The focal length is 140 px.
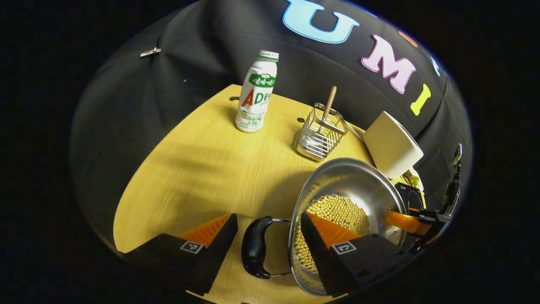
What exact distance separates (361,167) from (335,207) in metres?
0.099

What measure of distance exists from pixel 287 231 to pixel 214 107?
362mm

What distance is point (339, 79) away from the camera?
0.480 metres

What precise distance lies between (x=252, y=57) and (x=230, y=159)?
48.8 cm

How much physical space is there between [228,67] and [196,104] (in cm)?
26.4

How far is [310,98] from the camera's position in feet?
1.900

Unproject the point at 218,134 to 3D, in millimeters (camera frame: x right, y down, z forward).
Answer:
(-112, -47, 264)

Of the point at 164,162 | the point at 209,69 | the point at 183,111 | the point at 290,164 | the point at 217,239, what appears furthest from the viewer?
the point at 183,111

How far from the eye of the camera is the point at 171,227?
0.385 feet

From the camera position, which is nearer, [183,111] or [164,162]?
[164,162]

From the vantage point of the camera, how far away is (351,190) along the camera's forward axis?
239mm

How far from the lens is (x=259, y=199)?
0.648 feet

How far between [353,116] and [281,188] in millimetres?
654

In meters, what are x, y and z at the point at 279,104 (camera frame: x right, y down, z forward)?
(0.021, -0.199, 0.447)

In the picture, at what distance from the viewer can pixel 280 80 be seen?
0.510m

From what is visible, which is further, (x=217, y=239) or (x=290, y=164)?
(x=290, y=164)

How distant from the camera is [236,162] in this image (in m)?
0.231

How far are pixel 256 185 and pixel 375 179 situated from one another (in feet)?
0.772

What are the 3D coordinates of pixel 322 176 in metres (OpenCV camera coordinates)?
(0.075, 0.037, 0.199)

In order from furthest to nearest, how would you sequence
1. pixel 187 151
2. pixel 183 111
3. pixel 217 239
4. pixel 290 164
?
pixel 183 111
pixel 290 164
pixel 187 151
pixel 217 239

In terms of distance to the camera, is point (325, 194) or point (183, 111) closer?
point (325, 194)

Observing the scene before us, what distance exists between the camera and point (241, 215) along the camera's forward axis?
0.171 m

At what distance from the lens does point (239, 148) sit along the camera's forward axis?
10.08 inches
